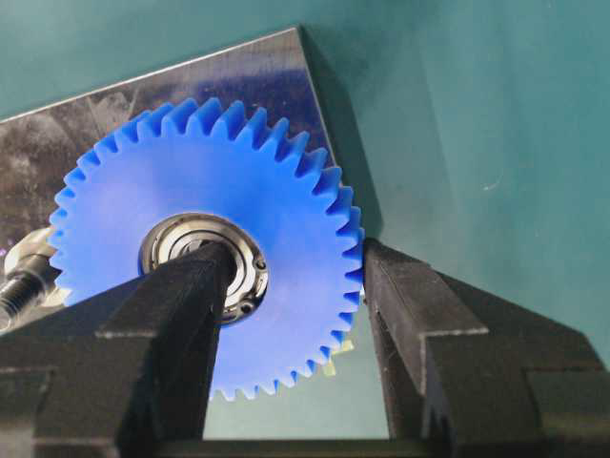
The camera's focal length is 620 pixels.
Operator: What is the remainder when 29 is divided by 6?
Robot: The remainder is 5.
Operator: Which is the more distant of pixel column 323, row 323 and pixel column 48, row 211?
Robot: Pixel column 48, row 211.
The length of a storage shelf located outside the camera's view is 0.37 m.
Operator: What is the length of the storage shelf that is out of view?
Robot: The storage shelf is 0.37 m long.
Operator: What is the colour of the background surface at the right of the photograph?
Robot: Teal green.
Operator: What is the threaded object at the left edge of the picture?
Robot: It appears to be a metal bolt or threaded shaft.
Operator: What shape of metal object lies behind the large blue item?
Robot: A flat metal plate.
